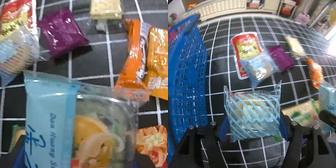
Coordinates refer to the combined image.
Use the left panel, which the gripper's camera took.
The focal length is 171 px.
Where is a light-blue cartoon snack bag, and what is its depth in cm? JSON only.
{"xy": [77, 147], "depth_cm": 9.1}
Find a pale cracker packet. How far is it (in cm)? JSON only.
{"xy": [106, 0], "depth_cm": 21.0}
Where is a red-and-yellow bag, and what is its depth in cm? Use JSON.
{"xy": [18, 16], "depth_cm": 25.2}
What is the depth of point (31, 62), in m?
0.225
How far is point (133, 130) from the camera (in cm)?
9.3
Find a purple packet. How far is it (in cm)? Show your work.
Pixel: (61, 34)
Opposite edges: (45, 39), (77, 25)
Size in pixels = sqrt((77 - 45)**2 + (39 - 25)**2) = 35 px
True size ~ 4.8 cm
Depth = focal length * true size / size in pixels = 171 * 4.8 / 35 = 23.5 cm
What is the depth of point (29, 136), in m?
0.095
